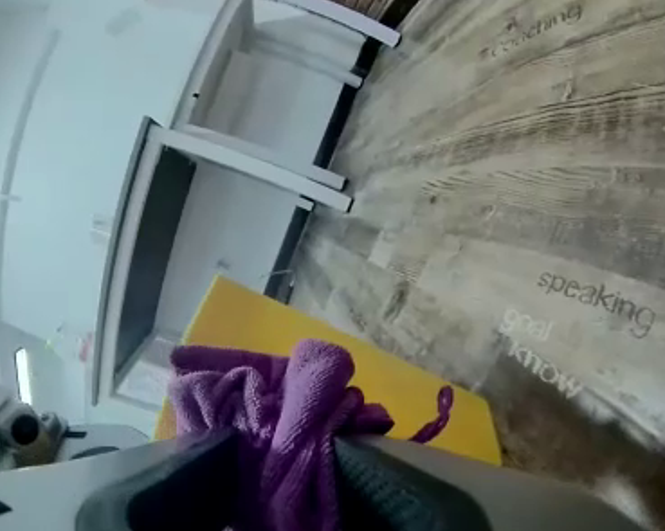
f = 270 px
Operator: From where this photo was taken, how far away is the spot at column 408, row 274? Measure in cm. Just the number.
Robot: 49.0
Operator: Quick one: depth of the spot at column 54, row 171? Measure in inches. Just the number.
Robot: 45.5
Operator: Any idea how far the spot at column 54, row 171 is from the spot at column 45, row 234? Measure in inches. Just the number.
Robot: 16.7
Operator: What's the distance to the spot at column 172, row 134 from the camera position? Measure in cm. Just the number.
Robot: 74.4
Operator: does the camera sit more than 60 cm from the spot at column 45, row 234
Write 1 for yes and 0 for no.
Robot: 1
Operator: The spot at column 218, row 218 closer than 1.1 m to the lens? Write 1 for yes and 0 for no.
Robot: 0
